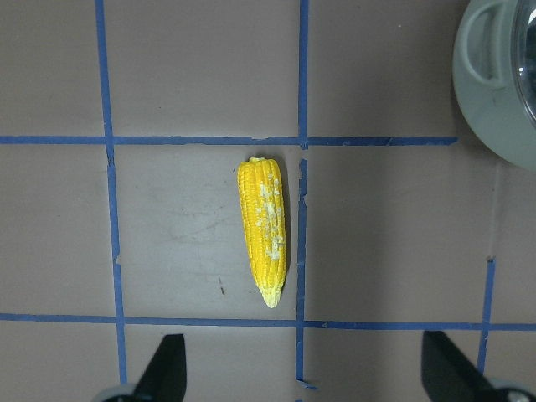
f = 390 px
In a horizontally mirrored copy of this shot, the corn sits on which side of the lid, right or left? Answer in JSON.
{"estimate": "right"}

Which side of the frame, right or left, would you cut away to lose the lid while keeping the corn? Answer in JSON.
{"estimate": "right"}

